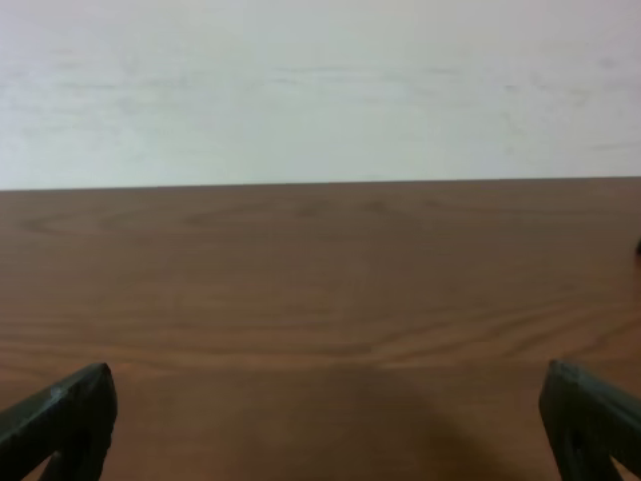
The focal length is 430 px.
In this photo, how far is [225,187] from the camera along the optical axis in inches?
23.73

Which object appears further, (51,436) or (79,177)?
(79,177)

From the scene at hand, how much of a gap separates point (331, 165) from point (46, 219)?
0.365 m

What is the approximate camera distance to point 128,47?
51.2cm

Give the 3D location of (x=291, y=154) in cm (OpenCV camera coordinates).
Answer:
(-3.8, -11.6, 58.4)

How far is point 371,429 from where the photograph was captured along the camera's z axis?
0.276 m

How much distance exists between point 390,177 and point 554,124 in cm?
22.9

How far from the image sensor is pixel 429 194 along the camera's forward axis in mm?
580

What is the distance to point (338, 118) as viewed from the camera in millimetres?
562

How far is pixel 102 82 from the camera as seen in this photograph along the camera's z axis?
0.531m

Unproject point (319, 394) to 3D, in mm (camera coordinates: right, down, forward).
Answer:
(0, 107, 300)

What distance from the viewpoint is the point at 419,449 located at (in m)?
0.264

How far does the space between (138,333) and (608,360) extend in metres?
0.368

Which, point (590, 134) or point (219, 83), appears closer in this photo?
point (219, 83)

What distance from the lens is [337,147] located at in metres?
0.582

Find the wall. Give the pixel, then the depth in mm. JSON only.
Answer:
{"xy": [301, 80], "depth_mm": 537}

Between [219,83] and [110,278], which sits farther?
[219,83]

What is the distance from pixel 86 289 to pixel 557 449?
0.416 metres
